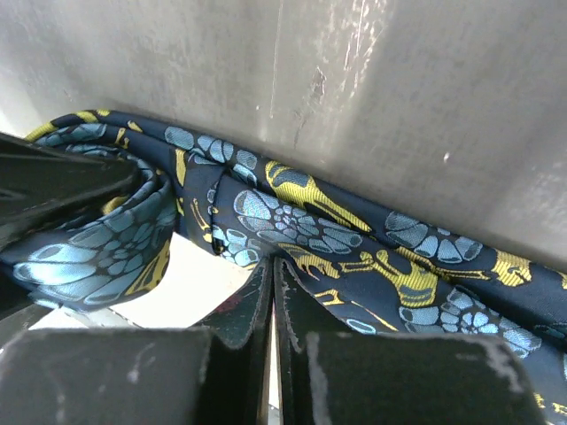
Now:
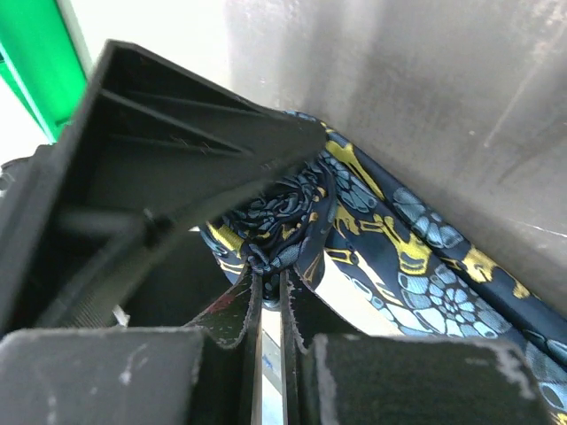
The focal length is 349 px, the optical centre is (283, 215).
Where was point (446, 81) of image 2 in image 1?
[220, 63]
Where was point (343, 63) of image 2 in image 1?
[131, 62]
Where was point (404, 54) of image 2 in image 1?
[177, 44]
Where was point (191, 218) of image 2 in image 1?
moved
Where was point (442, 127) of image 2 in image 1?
[234, 108]
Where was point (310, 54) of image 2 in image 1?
[99, 58]
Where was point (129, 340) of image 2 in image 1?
on the gripper
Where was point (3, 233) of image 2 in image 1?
out of view
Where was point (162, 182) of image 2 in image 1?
out of view
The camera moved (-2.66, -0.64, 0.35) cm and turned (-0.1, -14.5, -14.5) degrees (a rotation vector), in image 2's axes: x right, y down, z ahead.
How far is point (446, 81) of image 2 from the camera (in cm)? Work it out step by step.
Match in image 1: (220, 63)
Lens distortion: small
With the camera's turn undone = (220, 63) rotated by (0.1, 14.5, 14.5) degrees = (348, 62)
Shift in x = 348 - 446 = -98 px
Pixels from centre = 348 - 283 = 65 px
Depth = (focal length × move right - pixels from centre × move ahead) / shift = (349 × (-2.66) - 65 × 0.35) / (-98) = (-928.34 - 22.75) / (-98) = -951.09 / (-98) = 9.7 cm
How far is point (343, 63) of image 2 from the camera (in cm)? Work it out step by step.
Match in image 1: (131, 62)
Lens distortion: small
With the camera's turn undone = (131, 62) rotated by (0.1, 14.5, 14.5) degrees = (266, 50)
Shift in x = 266 - 343 = -77 px
Pixels from centre = 266 - 283 = -17 px
Depth = (focal length × move right - pixels from centre × move ahead) / shift = (349 × (-2.66) - (-17) × 0.35) / (-77) = (-928.34 - (-5.95)) / (-77) = -922.39 / (-77) = 12.0 cm
